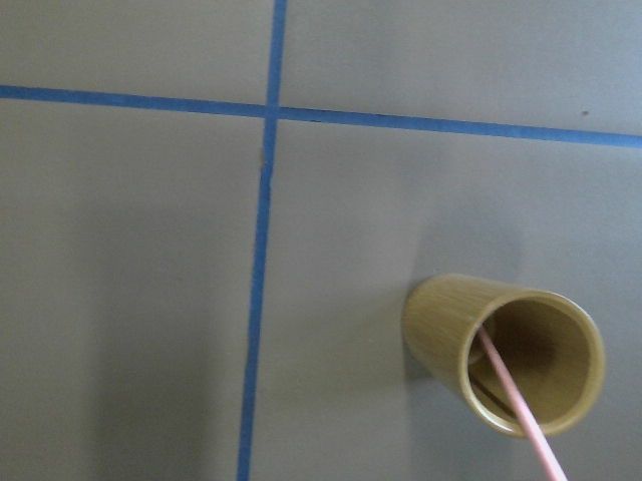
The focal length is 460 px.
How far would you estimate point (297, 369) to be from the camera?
1.225 ft

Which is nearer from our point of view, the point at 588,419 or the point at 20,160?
the point at 20,160

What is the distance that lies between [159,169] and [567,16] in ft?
1.176

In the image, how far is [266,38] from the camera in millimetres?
371

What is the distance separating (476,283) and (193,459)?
259 millimetres

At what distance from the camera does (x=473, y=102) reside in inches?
15.03

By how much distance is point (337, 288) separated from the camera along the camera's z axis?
1.231 feet

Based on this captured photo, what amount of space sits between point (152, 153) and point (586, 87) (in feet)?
1.182

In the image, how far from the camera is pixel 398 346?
1.242 feet

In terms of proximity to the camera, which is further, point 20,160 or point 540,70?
point 540,70

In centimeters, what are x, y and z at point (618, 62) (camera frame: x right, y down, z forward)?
(25.0, -14.9, 38.9)

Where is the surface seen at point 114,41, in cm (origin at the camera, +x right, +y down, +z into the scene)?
(-16.3, -15.5, 36.3)

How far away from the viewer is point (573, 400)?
10.40 inches

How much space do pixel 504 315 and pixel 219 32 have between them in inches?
12.43

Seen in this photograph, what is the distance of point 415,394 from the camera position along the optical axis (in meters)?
0.380

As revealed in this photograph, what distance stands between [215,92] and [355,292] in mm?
195

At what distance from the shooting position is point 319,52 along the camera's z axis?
374 millimetres

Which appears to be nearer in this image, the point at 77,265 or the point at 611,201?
the point at 77,265

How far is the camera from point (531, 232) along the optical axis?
385 mm

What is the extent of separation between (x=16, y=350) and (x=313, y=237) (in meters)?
0.247

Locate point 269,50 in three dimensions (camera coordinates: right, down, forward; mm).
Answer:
(-42, -151, 371)
